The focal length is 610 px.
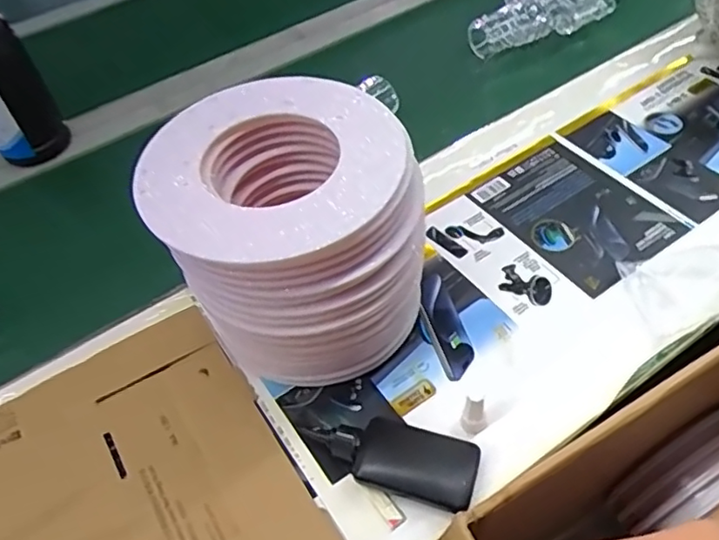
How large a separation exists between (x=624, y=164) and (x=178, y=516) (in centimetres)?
57.5

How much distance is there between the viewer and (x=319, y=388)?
53.1cm

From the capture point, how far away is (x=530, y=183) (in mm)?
678

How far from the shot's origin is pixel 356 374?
0.531 m

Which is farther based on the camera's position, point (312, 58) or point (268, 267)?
point (312, 58)

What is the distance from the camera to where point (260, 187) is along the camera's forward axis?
0.517 meters

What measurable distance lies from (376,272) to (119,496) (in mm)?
252

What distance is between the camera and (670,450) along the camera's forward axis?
627 mm

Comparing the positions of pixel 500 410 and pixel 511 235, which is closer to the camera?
pixel 500 410

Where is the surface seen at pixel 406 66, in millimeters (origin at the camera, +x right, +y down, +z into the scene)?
(79, -344, 1029)

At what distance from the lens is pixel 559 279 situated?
58.9 centimetres

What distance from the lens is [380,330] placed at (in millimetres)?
490

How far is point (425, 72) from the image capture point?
1.059 m

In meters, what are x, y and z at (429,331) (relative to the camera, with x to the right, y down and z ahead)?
(0.065, 0.057, 0.560)

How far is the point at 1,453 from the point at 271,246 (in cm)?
24.3

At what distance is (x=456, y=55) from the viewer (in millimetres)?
1056

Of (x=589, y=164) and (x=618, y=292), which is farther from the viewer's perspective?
(x=589, y=164)

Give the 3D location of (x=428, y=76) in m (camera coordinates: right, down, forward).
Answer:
(0.122, -0.340, 1.069)

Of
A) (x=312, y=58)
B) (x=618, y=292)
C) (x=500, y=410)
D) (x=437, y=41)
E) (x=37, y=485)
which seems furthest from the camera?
(x=437, y=41)

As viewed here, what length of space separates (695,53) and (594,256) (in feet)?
1.292

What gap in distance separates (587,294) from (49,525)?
1.587 feet

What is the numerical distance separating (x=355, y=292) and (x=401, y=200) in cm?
7.1

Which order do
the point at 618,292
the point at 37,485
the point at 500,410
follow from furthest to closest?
the point at 618,292, the point at 500,410, the point at 37,485
